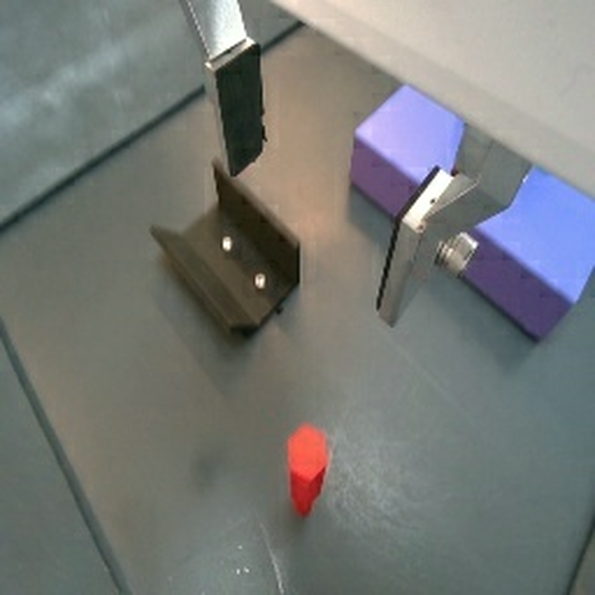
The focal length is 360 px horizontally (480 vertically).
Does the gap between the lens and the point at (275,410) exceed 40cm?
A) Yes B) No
B
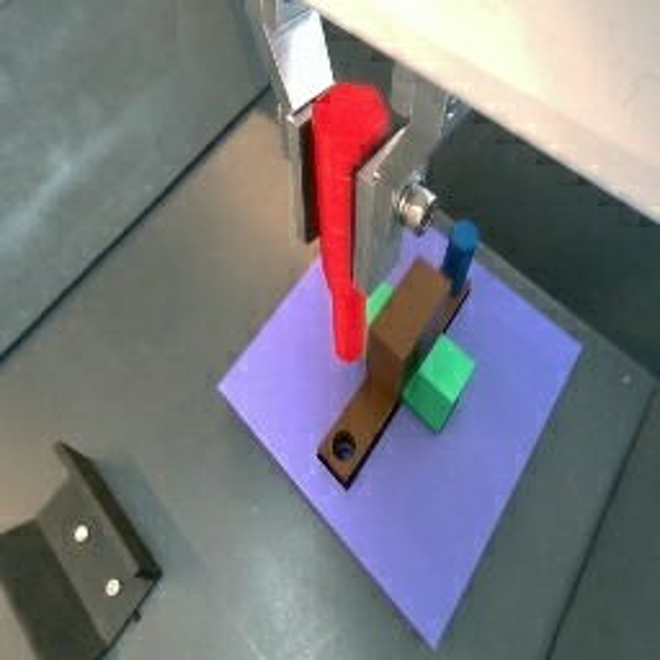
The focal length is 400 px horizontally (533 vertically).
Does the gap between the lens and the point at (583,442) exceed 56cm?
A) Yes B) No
B
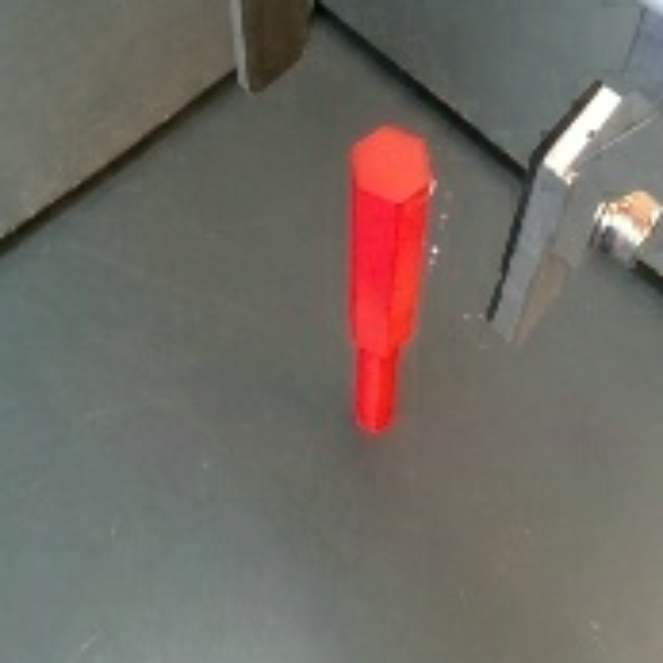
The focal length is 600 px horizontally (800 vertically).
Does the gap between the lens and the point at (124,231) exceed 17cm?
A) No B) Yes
B
